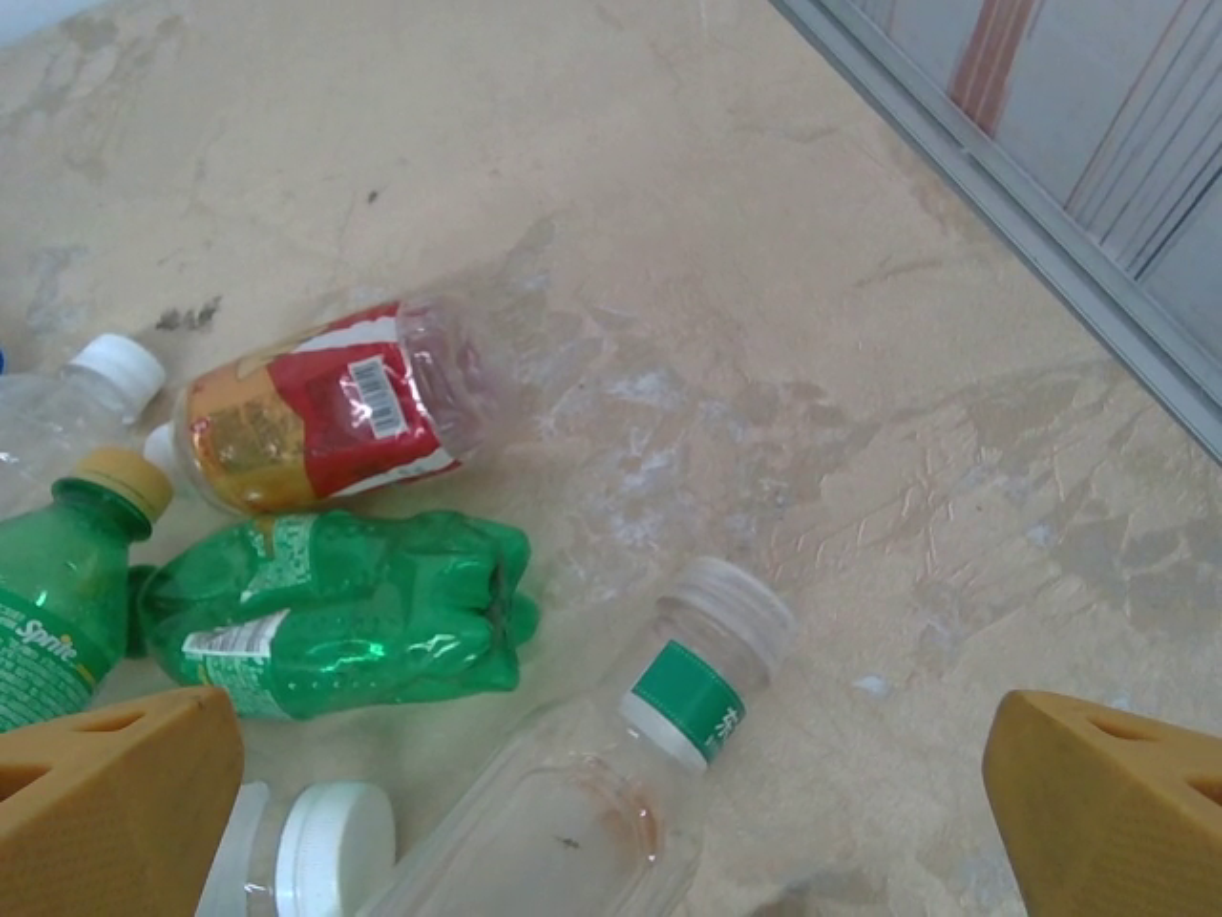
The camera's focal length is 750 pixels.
Prompt: So how far is the white-capped bottle at (579,822) from the green bottle at (325,612) in millimeters? Just the number.
Response: 100

Prompt: Let me know whether the green bottle at (325,612) exceeds 130 mm in width.
Response: nope

Prompt: What's the overall length of the green bottle at (325,612) in millimeters? Just the number.
Response: 121

Prompt: What depth would a depth sensor at the camera report for the white-capped bottle at (579,822) in millimeters? Just the number.
Response: 178

